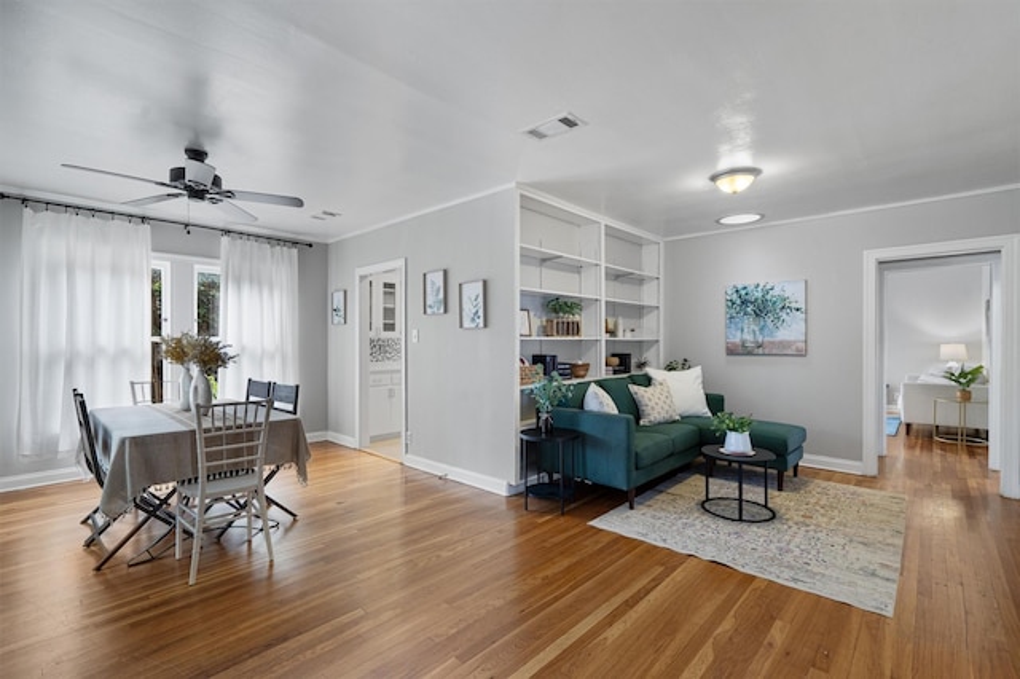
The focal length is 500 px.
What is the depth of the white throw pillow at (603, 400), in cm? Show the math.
Endpoints: (582, 407), (617, 407)
Physical size ~ 29.1 cm
Apparent size = 617 - 582 = 35 px
Depth = focal length * physical size / apparent size = 500 * 29.1 / 35 = 415.7 cm
